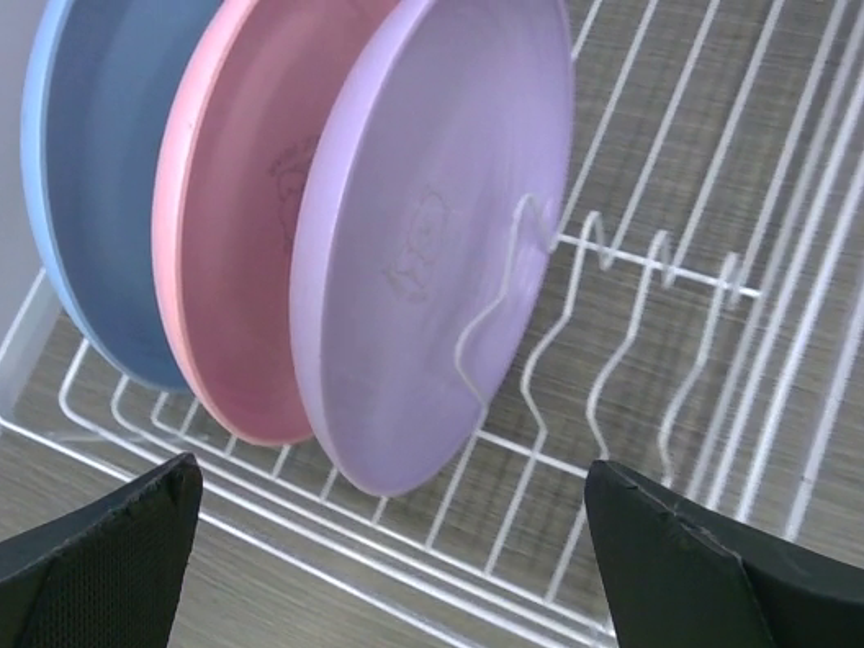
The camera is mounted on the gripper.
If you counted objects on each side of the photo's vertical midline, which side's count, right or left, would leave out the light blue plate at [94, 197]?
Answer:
right
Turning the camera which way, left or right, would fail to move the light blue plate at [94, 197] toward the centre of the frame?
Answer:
right
